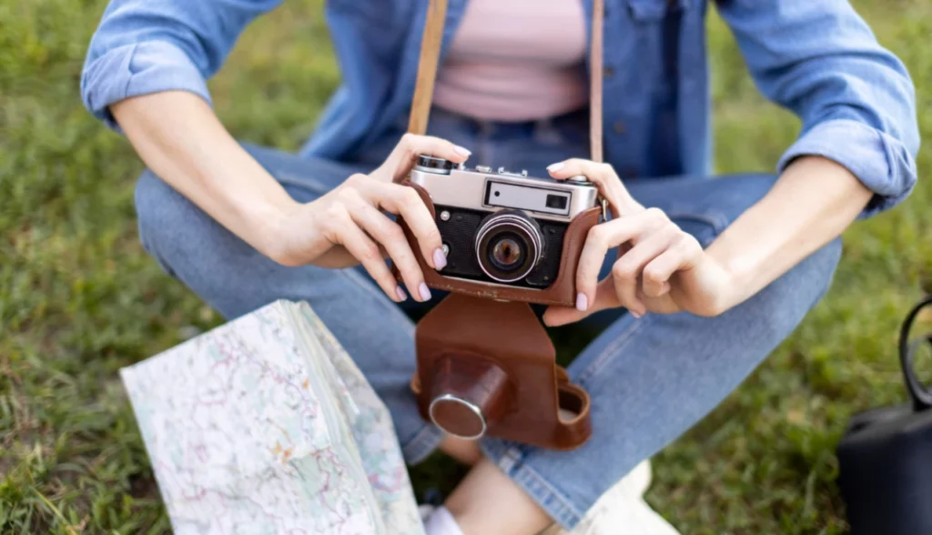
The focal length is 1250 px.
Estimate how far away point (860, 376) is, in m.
1.174
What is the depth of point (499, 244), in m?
0.838
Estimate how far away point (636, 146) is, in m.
1.111
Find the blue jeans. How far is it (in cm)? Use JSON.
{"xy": [617, 357], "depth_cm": 97.6}
